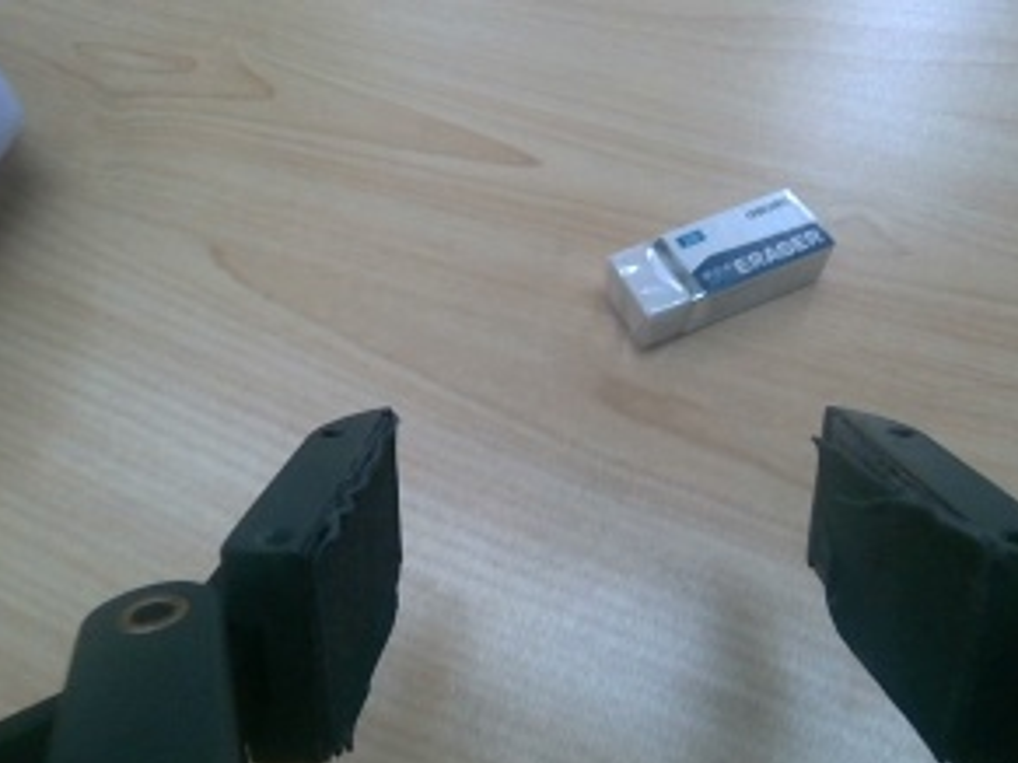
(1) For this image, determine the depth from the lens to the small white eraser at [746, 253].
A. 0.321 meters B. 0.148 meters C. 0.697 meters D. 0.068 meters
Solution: B
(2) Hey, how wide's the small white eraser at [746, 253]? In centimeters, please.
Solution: 1.9 centimeters.
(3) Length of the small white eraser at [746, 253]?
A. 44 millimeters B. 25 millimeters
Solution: A
